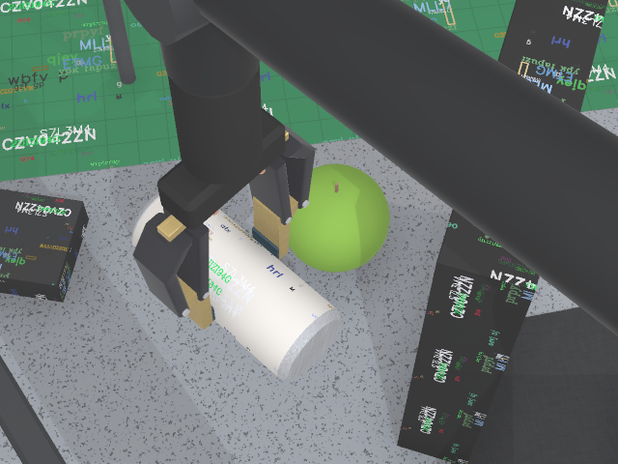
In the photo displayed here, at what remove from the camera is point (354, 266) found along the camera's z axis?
847 millimetres

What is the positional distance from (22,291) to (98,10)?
1307mm

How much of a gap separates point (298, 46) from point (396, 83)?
4.5cm

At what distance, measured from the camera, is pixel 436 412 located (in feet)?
2.399

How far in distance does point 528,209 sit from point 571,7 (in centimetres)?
38.7

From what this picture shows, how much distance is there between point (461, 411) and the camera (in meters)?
0.717

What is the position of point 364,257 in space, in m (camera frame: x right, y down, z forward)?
(0.042, 0.019, 0.841)

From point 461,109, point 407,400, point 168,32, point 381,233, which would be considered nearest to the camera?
point 461,109

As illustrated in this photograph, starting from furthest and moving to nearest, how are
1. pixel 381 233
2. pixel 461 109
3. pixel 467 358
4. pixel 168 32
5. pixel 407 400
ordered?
pixel 381 233 → pixel 407 400 → pixel 467 358 → pixel 168 32 → pixel 461 109

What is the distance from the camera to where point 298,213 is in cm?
83.0

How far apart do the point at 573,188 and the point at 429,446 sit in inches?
20.67

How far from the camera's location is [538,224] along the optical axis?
0.293 m

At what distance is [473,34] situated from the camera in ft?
6.724

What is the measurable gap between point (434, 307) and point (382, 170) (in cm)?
33.1

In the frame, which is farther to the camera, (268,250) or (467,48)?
(268,250)

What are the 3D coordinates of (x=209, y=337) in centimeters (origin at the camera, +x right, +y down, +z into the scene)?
(-7.6, 8.0, 85.2)

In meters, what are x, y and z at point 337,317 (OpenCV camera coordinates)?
(0.017, 0.050, 0.660)

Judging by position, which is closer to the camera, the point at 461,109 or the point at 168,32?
the point at 461,109

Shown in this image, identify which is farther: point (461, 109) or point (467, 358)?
point (467, 358)

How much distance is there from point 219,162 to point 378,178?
405 millimetres

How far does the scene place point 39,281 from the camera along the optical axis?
842 mm

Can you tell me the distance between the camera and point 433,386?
0.698m

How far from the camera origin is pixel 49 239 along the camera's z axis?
2.821ft
